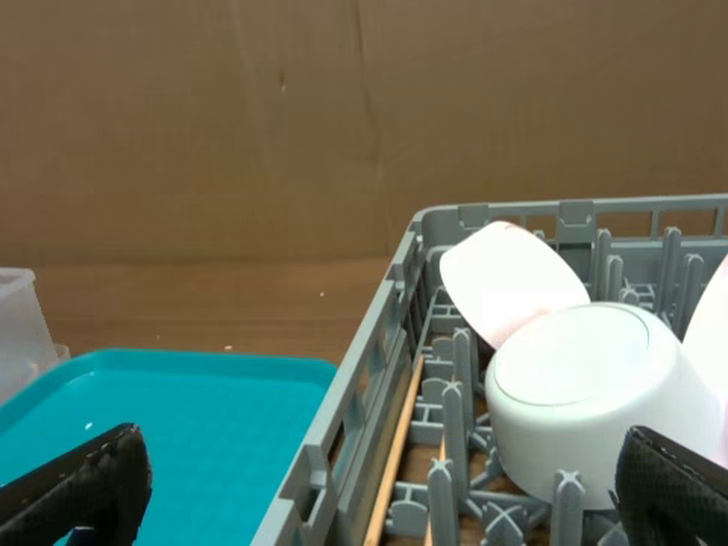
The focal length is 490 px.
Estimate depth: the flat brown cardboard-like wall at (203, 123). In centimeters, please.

62

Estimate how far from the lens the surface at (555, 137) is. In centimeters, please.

53

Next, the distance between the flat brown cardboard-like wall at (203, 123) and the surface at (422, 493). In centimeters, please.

52

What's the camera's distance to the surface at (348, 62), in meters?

0.55

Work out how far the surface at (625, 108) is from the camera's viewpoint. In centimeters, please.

50

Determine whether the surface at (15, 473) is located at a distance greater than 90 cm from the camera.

no

